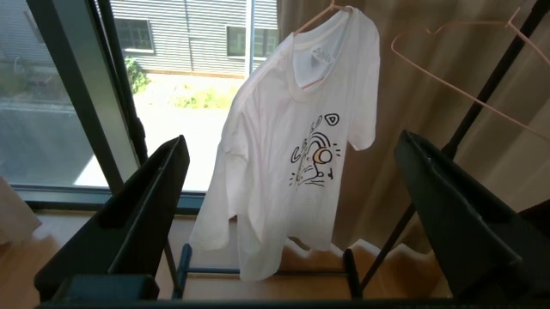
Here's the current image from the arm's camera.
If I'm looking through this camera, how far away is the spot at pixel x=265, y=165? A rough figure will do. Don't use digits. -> five hundred one millimetres
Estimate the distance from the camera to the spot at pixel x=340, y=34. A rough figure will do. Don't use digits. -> five hundred ten millimetres
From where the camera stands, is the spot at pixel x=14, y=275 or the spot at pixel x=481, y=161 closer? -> the spot at pixel x=481, y=161
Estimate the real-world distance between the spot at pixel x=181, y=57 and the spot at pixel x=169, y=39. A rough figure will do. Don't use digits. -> sixty-nine millimetres
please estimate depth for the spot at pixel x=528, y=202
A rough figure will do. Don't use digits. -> one thousand one hundred one millimetres
